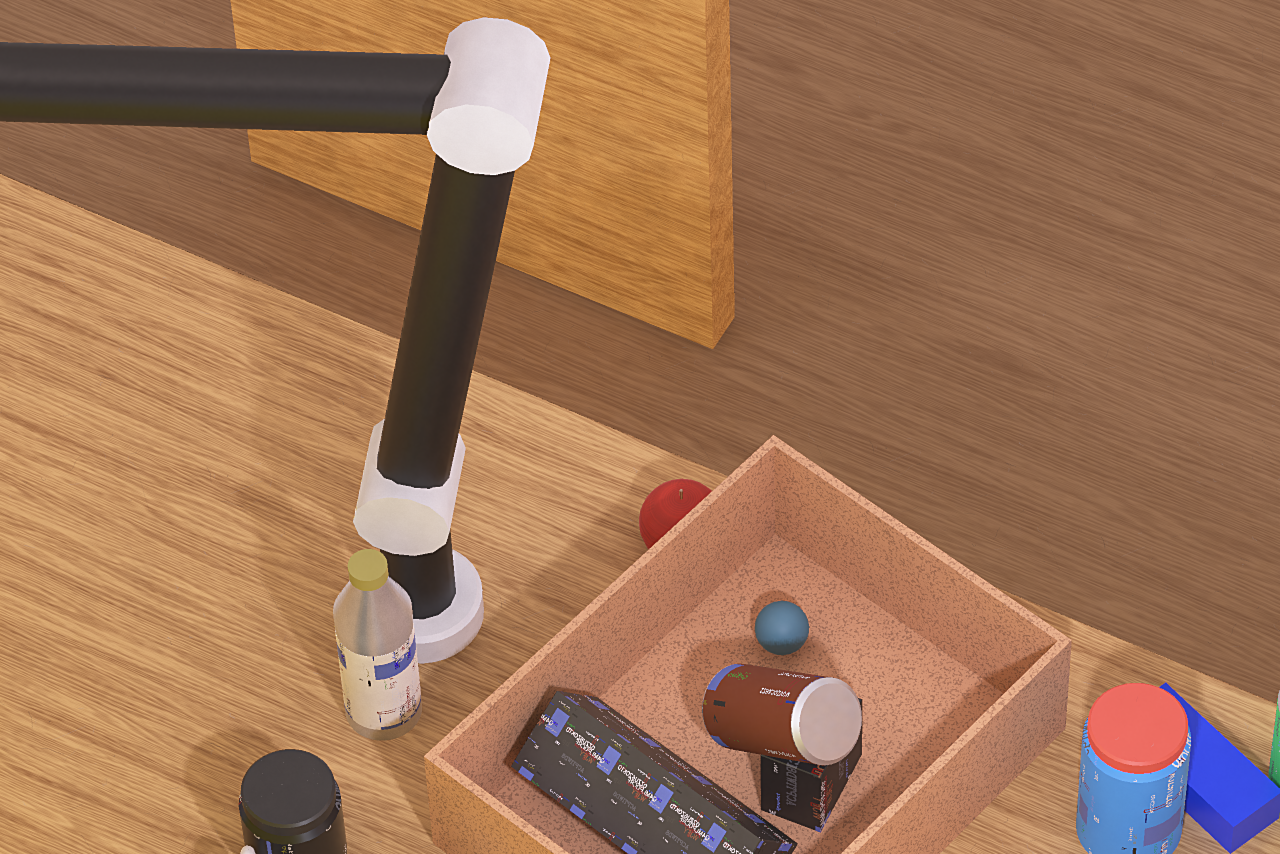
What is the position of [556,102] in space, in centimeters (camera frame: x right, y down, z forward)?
(-8.4, -32.6, 528.9)

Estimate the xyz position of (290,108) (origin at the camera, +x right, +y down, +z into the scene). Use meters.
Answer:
(-0.243, -0.222, 3.668)

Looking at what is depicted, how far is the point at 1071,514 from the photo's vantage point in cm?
533.9

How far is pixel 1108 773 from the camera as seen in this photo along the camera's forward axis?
392.0cm

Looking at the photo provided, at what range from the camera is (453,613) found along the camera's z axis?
162.91 inches

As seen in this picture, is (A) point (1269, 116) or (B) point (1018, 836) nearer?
(B) point (1018, 836)

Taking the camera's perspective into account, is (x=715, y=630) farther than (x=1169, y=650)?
No

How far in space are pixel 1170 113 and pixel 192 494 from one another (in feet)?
5.666

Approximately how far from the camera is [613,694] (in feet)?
13.537

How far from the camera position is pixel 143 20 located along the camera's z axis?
577.8 cm

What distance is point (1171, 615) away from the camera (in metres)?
5.260

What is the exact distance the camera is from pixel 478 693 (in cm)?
413.3

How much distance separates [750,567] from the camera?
4.197m

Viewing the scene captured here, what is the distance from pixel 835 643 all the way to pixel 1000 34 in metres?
1.710

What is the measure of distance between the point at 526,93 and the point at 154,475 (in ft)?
2.487

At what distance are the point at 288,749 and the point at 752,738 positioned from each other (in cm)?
35.2

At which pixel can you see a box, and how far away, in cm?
(636,785), 397.4 cm

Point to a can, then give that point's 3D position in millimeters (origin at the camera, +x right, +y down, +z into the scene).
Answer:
[782,714], at (106, 215, 3933)

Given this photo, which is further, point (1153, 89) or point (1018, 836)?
point (1153, 89)
